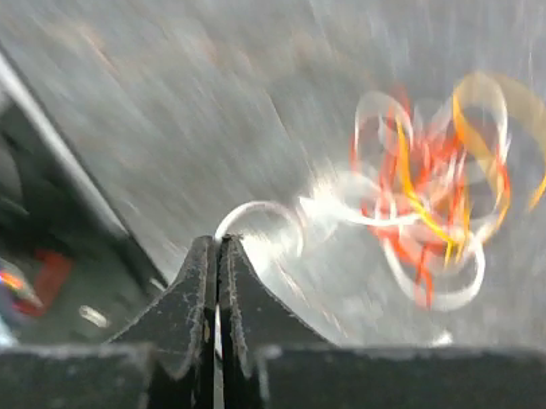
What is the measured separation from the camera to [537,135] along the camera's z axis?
12.04 inches

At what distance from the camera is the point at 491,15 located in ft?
1.046

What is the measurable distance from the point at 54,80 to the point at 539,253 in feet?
1.130

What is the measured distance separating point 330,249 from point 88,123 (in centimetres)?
19.7

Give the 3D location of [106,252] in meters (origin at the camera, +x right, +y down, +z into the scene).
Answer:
(-0.113, 0.033, 0.351)

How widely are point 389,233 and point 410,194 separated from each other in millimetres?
26

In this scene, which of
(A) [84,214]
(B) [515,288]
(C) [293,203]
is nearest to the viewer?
(B) [515,288]

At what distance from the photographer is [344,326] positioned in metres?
0.317

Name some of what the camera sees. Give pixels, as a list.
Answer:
- cables (443,202)

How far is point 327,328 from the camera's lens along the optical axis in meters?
0.319

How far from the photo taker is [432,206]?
31.4cm

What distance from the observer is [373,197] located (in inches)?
12.68

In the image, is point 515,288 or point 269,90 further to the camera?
point 269,90

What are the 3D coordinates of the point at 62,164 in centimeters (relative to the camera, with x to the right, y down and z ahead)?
(-15.3, -2.9, 37.0)

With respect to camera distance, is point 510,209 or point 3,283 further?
point 3,283

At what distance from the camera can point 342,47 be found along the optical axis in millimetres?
337

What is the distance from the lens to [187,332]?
8.3 cm

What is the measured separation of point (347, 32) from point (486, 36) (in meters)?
0.081
